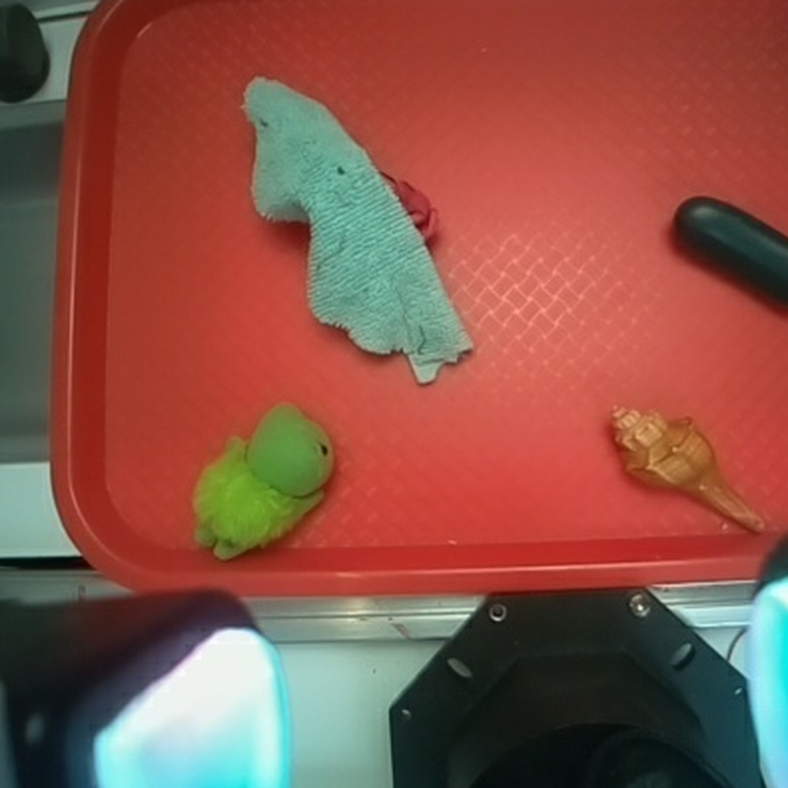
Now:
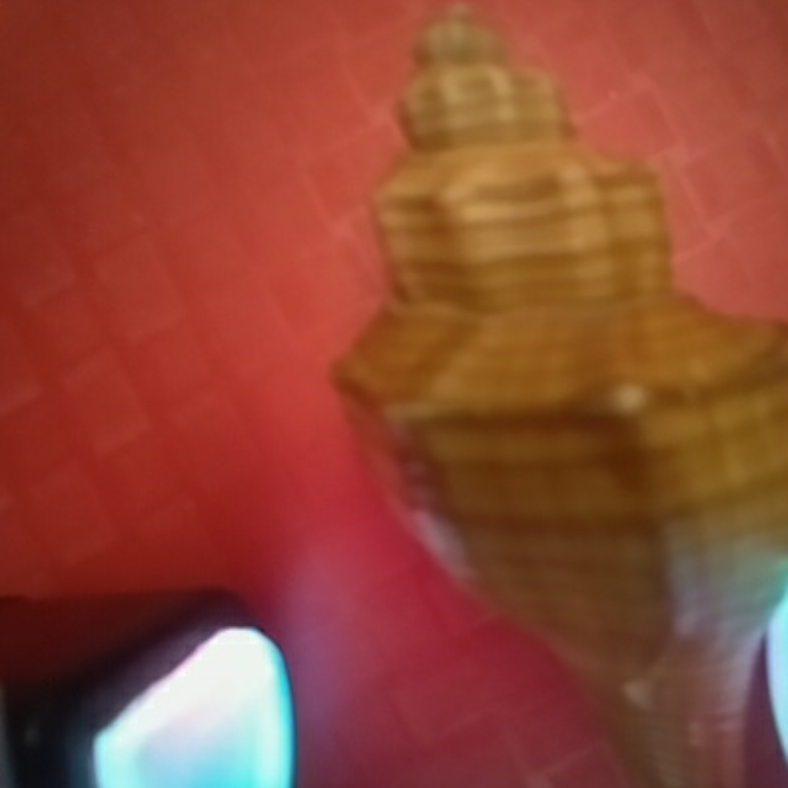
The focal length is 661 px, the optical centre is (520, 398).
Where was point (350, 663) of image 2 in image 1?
[621, 497]
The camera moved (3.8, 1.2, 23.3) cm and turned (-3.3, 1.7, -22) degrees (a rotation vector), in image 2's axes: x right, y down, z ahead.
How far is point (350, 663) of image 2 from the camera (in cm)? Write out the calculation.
In image 1: (621, 497)
Lens distortion: small
Without the rotation = (621, 497) rotated by (3.3, -1.7, 22) degrees = (564, 486)
Disparity in x = 564 − 350 = 214 px
Pixels from centre = 564 − 520 = 44 px
Depth = (focal length × move right − pixels from centre × move ahead) ÷ disparity = (661 × 3.8 − 44 × 23.3) ÷ 214 = (2511.8 − 1025.2) ÷ 214 = 1486.6 ÷ 214 = 6.9 cm
